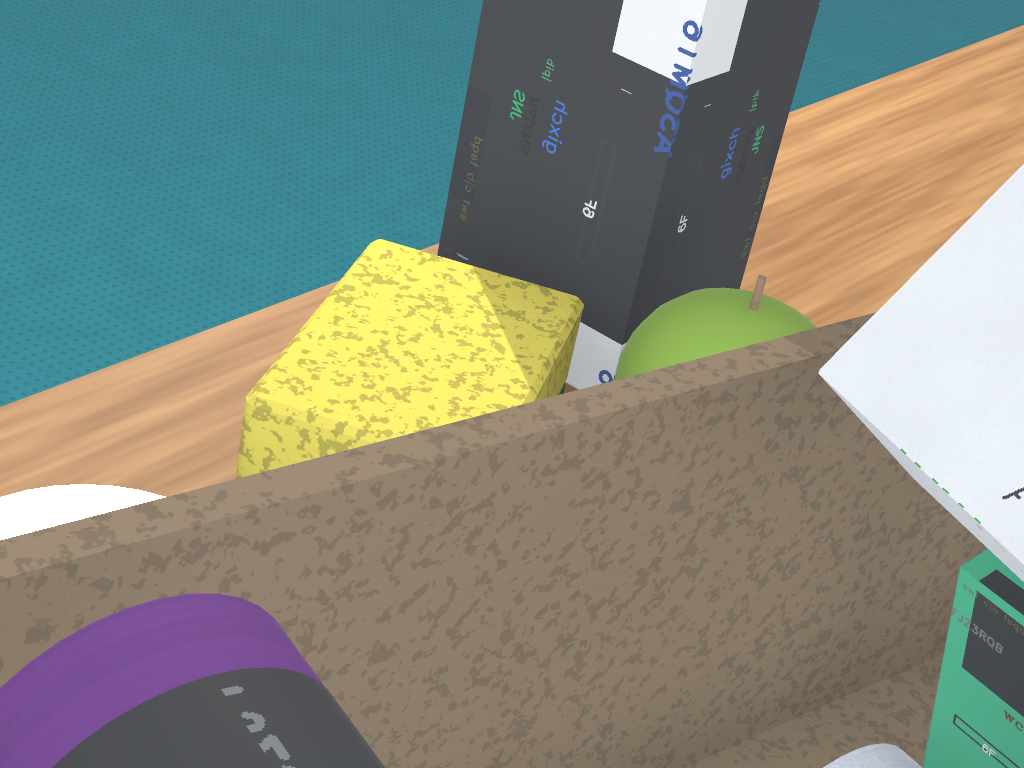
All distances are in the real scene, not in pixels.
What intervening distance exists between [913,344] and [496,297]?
0.782ft

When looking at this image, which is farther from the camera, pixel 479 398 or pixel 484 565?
pixel 479 398

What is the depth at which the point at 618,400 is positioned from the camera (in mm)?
358

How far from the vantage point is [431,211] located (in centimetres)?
247.2

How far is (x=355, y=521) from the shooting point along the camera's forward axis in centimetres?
32.4

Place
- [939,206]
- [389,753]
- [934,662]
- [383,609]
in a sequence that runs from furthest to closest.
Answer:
[939,206]
[934,662]
[389,753]
[383,609]

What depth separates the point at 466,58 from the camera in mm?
2953

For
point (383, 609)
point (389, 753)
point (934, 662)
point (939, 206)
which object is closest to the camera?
point (383, 609)

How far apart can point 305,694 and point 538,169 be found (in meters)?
0.347

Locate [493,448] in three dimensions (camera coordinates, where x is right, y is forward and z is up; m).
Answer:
(-0.003, 0.337, -0.012)

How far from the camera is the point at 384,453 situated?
1.076 feet

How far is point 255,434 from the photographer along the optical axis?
1.618ft

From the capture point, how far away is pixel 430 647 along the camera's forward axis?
0.358 meters

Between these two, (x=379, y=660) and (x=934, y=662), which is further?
(x=934, y=662)

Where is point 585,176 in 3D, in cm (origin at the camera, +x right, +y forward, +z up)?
(2.2, 56.2, 6.3)

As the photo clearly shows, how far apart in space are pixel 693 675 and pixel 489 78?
0.737ft

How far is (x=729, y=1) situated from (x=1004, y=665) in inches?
8.55

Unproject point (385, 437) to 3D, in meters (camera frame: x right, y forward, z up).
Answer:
(-0.033, 0.485, -0.014)

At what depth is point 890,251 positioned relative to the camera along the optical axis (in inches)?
28.48

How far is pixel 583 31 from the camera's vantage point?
1.791ft

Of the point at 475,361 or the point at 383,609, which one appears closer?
the point at 383,609

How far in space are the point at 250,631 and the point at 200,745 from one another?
0.080ft
